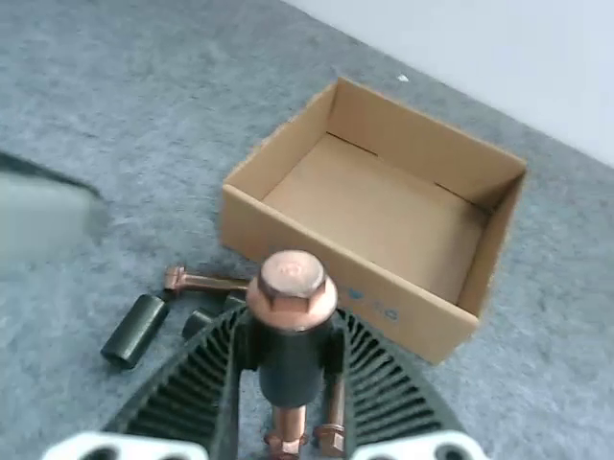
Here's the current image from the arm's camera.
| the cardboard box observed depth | 12.8 in |
